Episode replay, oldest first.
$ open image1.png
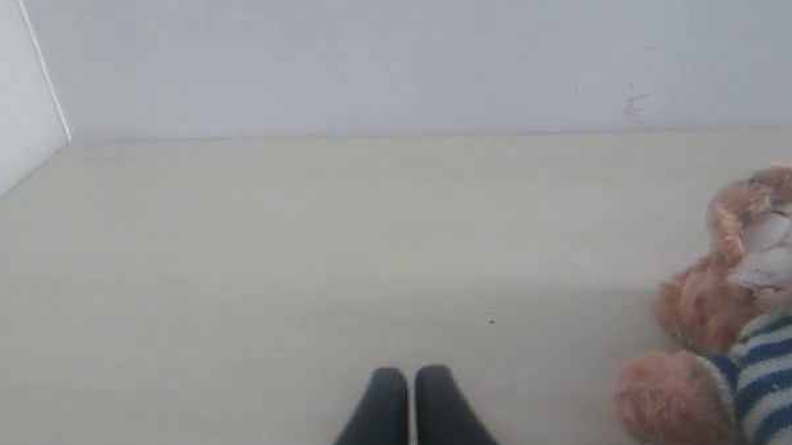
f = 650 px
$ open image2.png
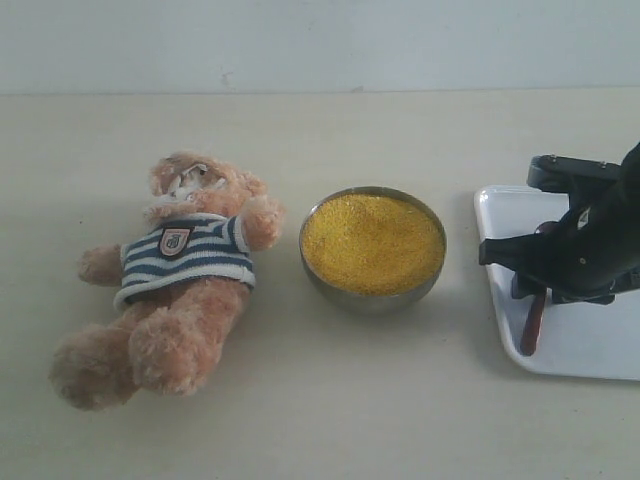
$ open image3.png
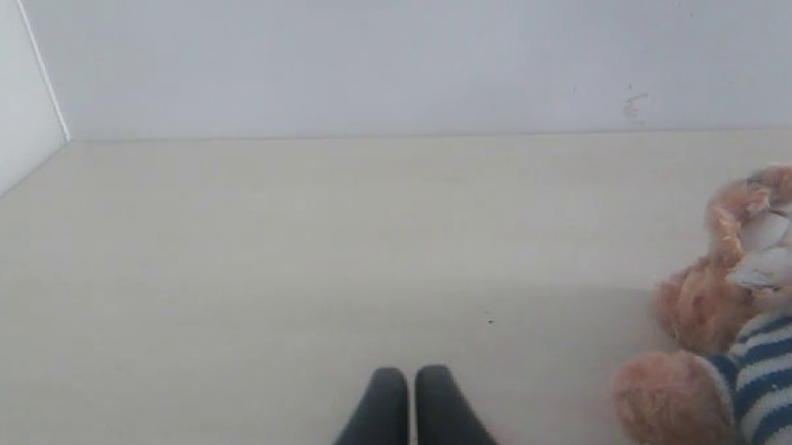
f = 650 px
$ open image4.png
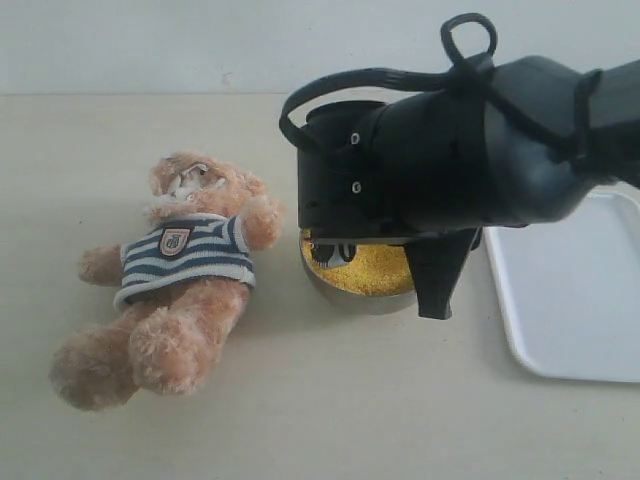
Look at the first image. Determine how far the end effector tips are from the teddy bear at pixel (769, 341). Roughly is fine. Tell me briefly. About 24 centimetres from the teddy bear at pixel (769, 341).
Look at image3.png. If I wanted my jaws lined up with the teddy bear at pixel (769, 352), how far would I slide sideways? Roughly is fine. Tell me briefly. It's 16 centimetres to the right.
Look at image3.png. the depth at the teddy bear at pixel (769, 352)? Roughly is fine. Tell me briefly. About 29 centimetres.
